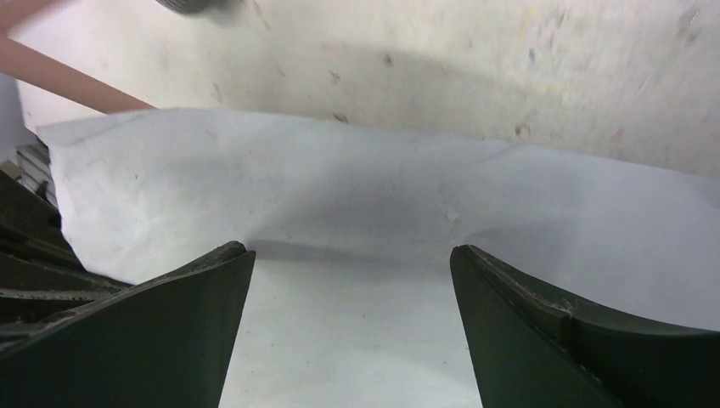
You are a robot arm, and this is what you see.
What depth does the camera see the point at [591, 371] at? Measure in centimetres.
6.3cm
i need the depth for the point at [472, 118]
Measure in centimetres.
17.8cm
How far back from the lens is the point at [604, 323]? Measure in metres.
0.066m
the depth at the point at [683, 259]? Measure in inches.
5.4in
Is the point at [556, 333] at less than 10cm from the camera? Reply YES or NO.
YES
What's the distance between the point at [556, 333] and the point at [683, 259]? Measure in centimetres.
10.5cm
